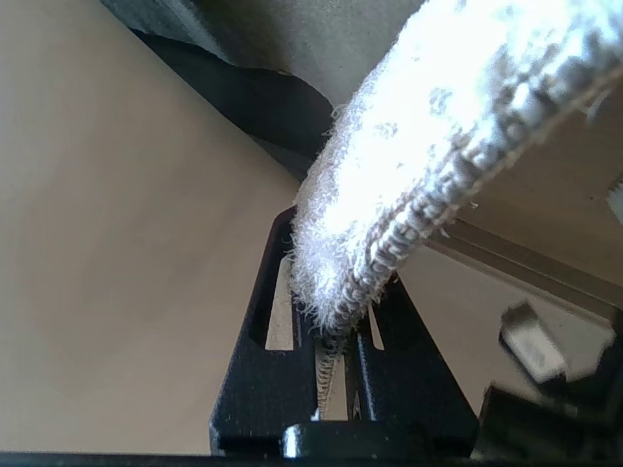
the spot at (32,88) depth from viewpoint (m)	0.227
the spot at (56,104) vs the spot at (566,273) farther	spot at (566,273)
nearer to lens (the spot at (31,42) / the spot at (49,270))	spot at (31,42)
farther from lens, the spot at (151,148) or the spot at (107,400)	spot at (107,400)
